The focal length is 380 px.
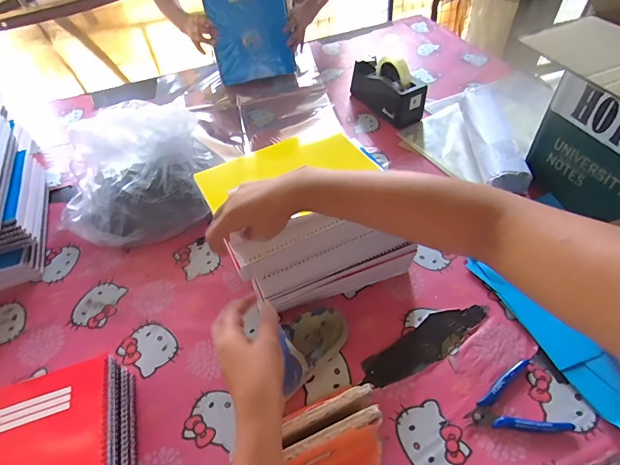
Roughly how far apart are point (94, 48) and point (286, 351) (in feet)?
5.376

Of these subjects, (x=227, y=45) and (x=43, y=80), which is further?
(x=43, y=80)

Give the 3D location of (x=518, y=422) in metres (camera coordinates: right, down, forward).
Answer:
(0.255, 0.233, 0.470)

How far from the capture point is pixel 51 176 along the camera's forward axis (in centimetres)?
84.3

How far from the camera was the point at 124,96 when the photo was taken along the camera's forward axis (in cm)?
107.4

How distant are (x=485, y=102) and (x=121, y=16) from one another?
151.0 centimetres

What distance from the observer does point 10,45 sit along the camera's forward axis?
4.847ft

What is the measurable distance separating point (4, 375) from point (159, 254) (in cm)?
27.4

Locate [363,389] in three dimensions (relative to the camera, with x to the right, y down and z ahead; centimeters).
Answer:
(5.7, 16.8, 40.9)

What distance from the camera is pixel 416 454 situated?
1.520 feet

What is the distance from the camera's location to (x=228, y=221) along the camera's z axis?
1.393ft

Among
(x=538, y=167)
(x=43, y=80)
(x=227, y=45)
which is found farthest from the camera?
(x=43, y=80)

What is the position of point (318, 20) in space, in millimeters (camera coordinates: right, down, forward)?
(42, -1039, 1830)

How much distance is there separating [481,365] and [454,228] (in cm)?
28.5

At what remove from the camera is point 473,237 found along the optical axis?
335 millimetres

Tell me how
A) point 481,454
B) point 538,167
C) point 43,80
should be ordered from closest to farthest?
point 481,454 → point 538,167 → point 43,80

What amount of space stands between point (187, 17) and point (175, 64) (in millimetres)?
809

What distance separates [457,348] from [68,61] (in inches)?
70.66

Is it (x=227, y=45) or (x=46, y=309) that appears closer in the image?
(x=46, y=309)

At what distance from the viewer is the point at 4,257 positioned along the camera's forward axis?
63.0 cm

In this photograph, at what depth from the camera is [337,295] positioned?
2.006ft

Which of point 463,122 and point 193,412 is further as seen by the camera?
point 463,122

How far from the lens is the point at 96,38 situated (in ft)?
5.036
